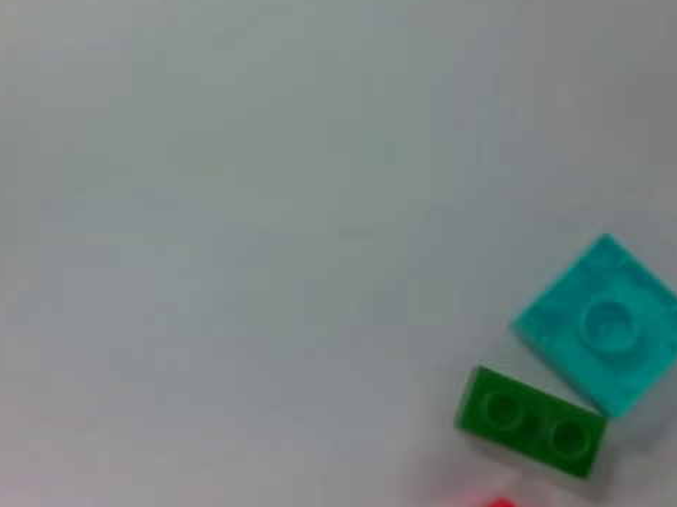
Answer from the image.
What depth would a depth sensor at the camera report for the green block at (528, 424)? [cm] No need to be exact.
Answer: 21 centimeters
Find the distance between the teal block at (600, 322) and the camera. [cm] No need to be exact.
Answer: 21 centimeters
